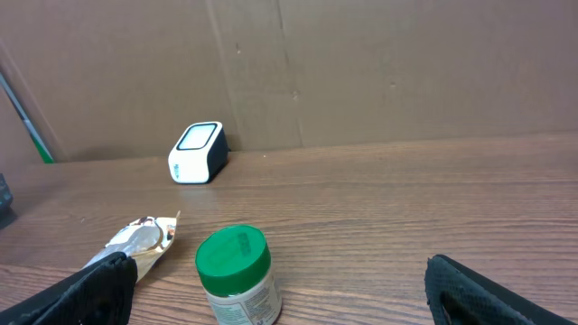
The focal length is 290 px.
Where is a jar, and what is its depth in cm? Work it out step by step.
Pixel: (233, 255)
Opposite edges: (204, 287), (272, 269)
Apparent span = √((272 - 204)² + (287 - 269)²) = 70 px
Physical span ≈ 6.0 cm
Depth = focal length · physical span / apparent span = 290 · 6.0 / 70 = 24.9 cm
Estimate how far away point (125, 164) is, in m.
0.763
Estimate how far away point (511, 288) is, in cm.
27.2
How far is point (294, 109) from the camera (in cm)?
62.9
